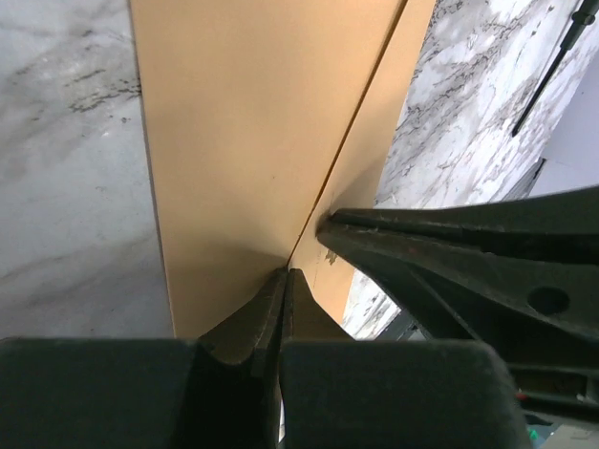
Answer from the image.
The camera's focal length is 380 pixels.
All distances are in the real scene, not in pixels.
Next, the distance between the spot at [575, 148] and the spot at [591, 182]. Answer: About 2.7 inches, straight-line.
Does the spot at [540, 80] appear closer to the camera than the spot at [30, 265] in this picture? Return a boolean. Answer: false
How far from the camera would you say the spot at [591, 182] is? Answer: Looks like 25.1 inches.
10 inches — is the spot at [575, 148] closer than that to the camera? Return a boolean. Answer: false
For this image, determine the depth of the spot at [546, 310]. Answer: 3.9 inches, roughly.
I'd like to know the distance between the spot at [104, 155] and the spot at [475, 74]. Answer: 8.0 inches
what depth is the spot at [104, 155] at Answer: 2.9 inches, roughly.
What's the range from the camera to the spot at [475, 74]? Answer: The depth is 8.1 inches.
